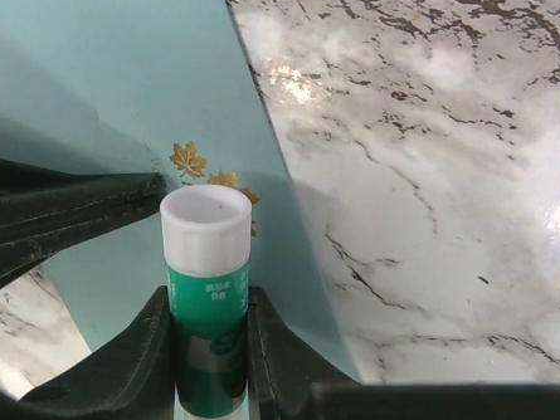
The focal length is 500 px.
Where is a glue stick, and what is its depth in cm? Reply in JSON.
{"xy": [208, 216], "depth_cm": 10.2}
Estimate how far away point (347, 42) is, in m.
0.107
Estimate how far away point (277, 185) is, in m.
0.131
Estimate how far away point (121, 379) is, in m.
0.082
